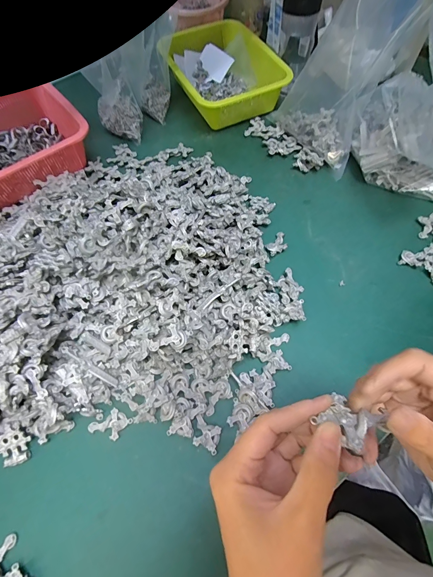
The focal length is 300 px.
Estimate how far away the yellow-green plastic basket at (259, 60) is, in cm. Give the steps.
Opposite edges: (197, 26), (261, 115)
Actual size ~ 23.1 cm
Apparent size = sqrt((261 - 197)**2 + (115 - 26)**2) = 110 px
Depth = focal length * actual size / apparent size = 300 * 23.1 / 110 = 63.0 cm
